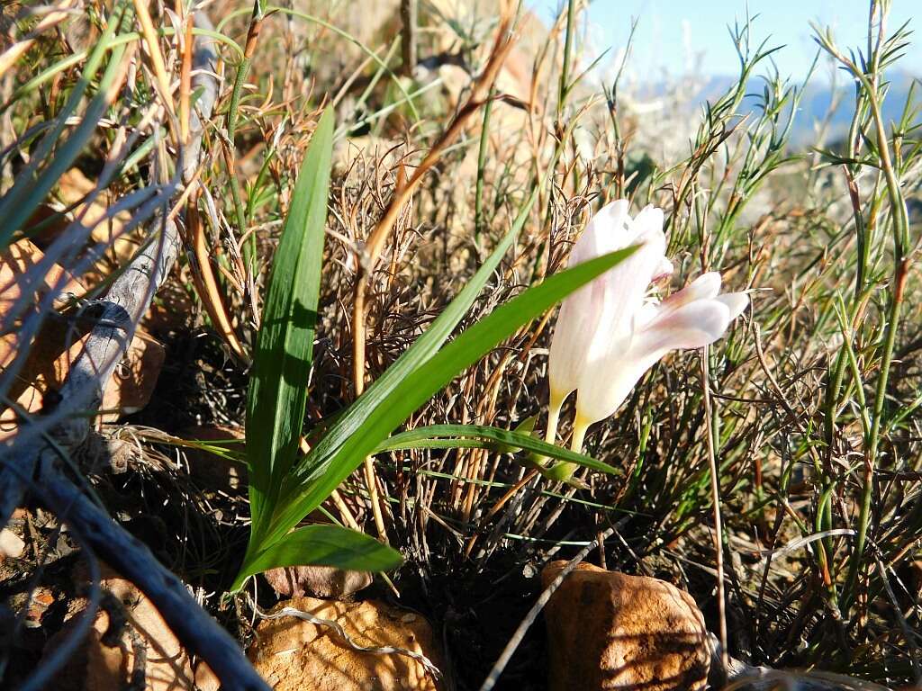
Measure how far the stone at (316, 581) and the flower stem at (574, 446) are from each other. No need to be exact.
0.05 meters

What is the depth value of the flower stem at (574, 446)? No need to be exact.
0.18 meters

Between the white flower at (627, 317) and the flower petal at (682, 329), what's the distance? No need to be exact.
0.01 meters

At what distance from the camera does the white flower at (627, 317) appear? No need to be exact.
0.17 meters

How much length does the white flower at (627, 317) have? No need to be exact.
0.04 meters

